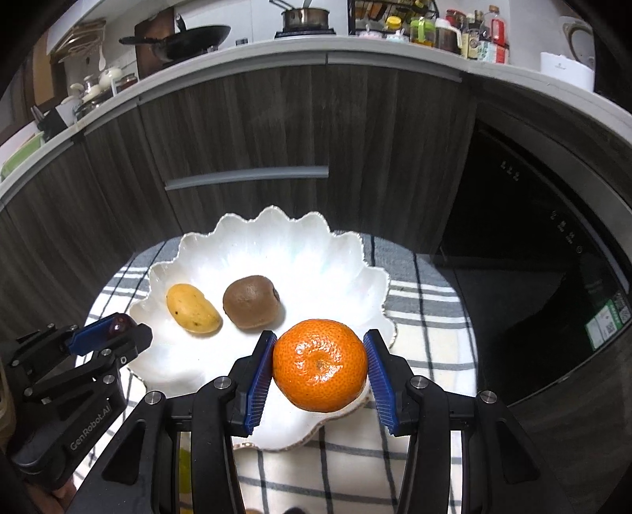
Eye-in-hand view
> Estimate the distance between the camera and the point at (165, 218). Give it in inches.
32.2 inches
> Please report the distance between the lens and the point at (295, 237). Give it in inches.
12.3 inches
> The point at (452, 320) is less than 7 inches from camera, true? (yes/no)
no
